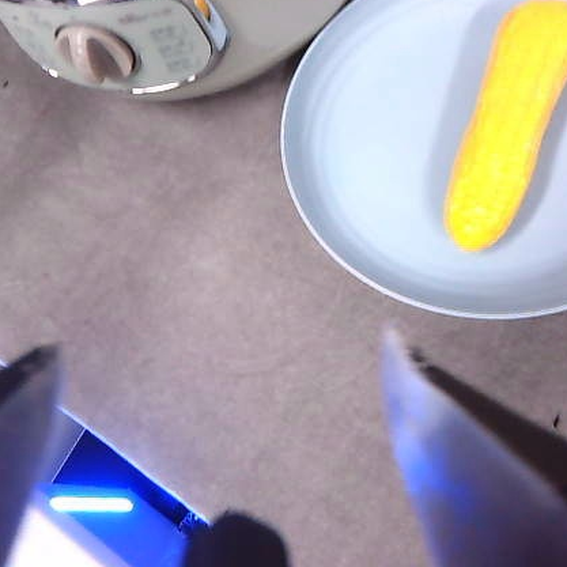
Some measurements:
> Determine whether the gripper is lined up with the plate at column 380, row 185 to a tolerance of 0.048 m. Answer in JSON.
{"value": false}
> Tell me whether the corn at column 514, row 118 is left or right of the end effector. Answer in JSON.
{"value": "right"}
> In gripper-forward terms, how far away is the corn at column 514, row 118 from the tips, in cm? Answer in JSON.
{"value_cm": 17.2}
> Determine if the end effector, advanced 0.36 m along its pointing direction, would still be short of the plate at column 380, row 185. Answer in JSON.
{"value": false}
